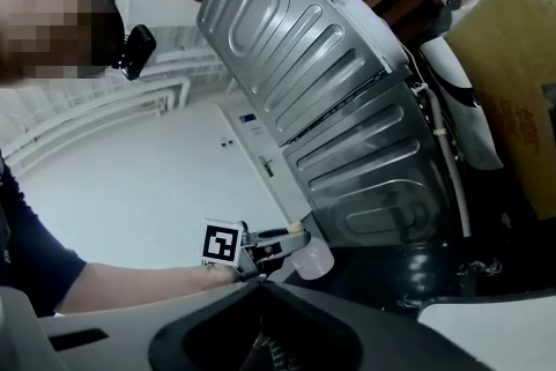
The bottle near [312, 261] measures 3.1 in across.
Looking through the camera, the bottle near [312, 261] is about 12.4 in away.
